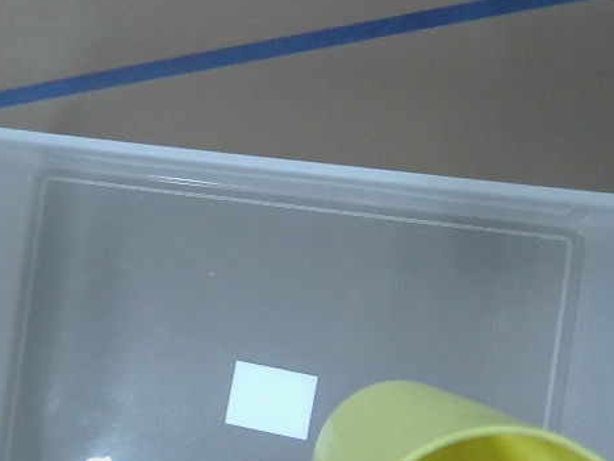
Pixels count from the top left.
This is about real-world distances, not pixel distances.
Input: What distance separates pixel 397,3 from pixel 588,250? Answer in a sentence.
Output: Pixel 588,250 lies at a distance from pixel 397,3 of about 6.4 in.
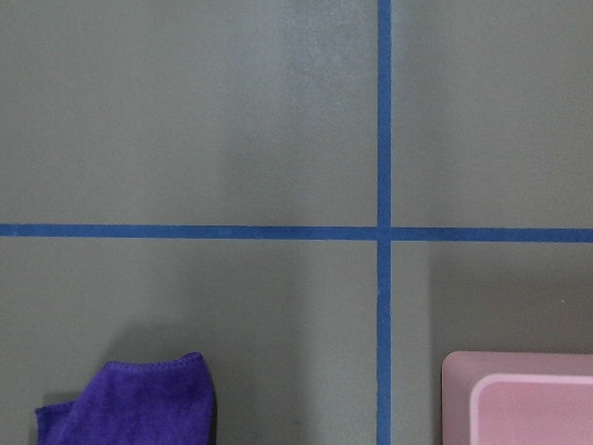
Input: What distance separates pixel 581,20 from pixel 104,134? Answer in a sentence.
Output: Pixel 104,134 lies at a distance from pixel 581,20 of about 14.8 in.
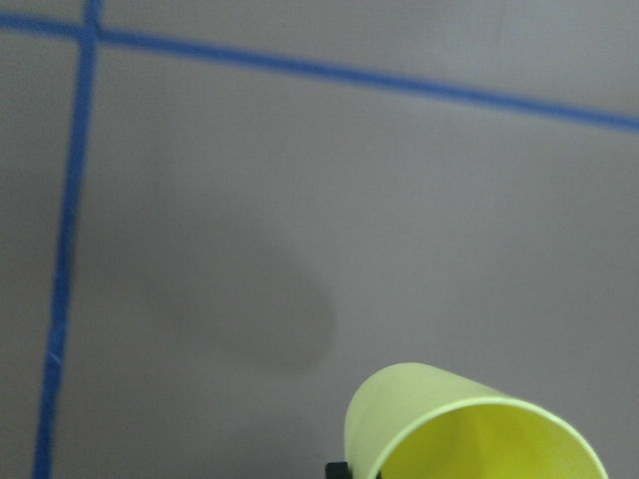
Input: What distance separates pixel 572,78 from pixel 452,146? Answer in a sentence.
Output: Pixel 452,146 lies at a distance from pixel 572,78 of about 4.2 in.
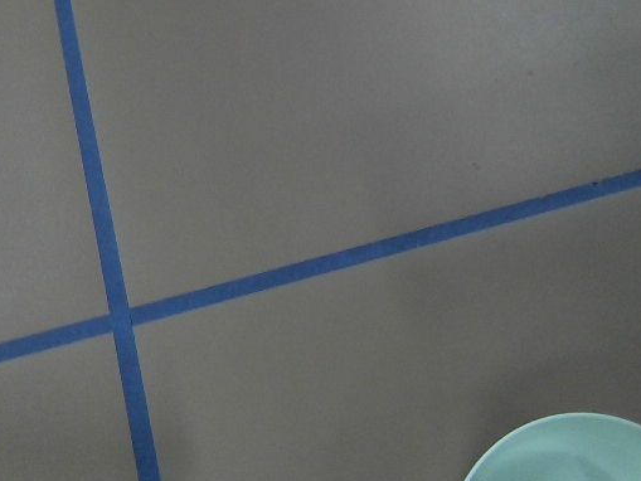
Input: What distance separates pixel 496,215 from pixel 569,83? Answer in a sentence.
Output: Pixel 569,83 lies at a distance from pixel 496,215 of about 3.9 in.
